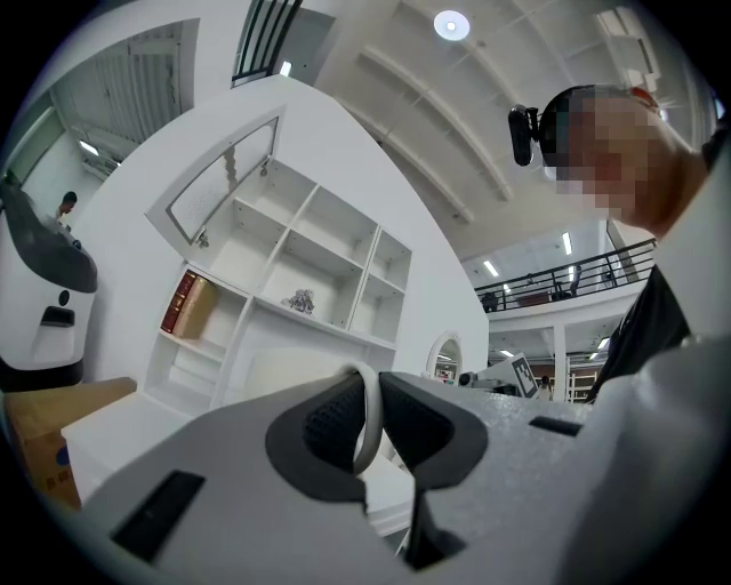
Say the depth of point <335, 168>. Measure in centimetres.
About 117.8 cm.
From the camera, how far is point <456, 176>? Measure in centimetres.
About 375.8 cm.
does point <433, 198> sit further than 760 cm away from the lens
No.
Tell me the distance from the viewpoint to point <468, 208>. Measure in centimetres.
About 438.8 cm.
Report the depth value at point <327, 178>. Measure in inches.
About 43.8 in.
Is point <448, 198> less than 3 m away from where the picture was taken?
No.
